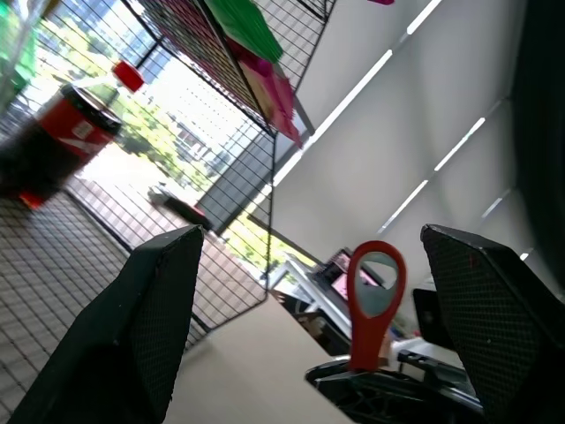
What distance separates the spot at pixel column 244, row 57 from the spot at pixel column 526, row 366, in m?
I get 0.195 meters.
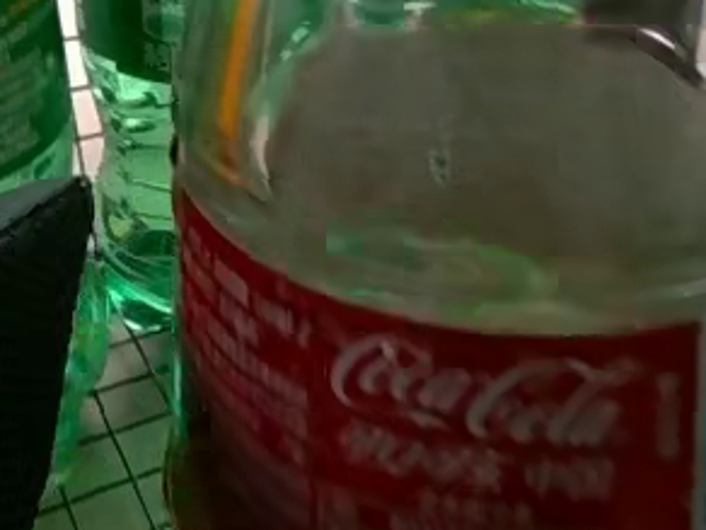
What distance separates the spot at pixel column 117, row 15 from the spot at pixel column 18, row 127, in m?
I get 0.042 meters.
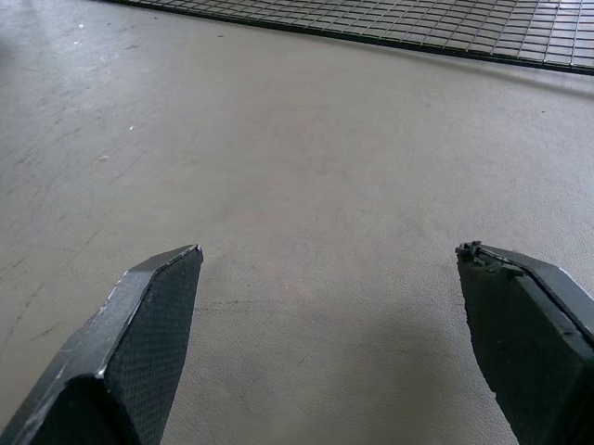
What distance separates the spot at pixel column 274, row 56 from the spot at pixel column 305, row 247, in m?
I get 0.147 meters.
